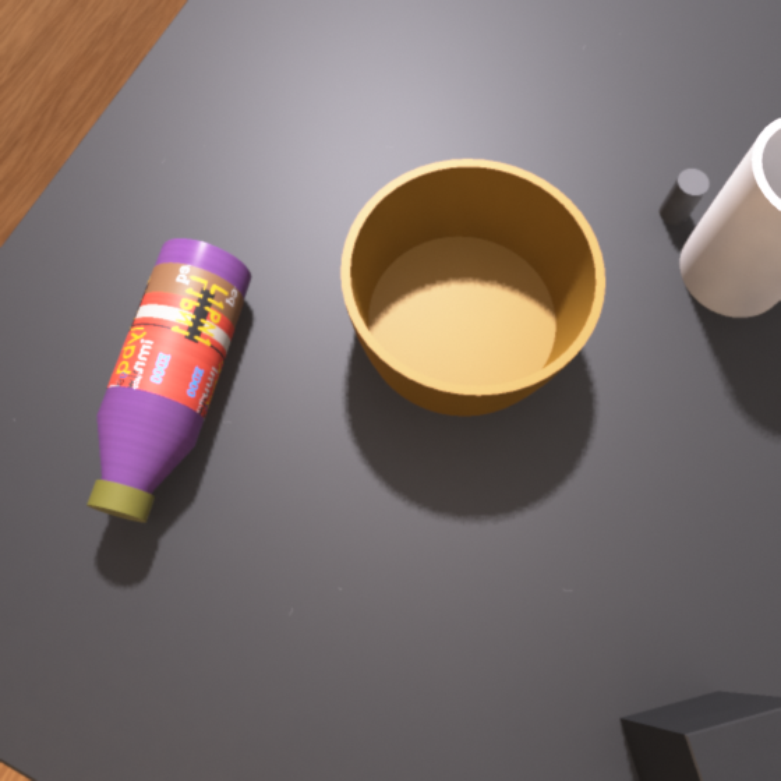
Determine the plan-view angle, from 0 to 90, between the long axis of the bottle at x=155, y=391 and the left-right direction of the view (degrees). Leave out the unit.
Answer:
76
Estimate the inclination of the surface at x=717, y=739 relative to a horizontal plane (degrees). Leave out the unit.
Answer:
0
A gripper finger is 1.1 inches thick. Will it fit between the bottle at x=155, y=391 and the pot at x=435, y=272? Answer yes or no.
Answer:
Yes.
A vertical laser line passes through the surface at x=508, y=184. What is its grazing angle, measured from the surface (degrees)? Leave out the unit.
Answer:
5
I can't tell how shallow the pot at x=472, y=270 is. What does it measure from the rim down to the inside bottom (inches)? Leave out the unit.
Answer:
2.3
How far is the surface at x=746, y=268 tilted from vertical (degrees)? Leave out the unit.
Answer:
1
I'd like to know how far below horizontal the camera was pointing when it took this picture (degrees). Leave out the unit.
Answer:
71
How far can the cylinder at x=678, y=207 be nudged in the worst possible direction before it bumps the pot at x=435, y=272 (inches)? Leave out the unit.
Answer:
3.1
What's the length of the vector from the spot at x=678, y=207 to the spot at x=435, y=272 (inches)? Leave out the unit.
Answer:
5.9
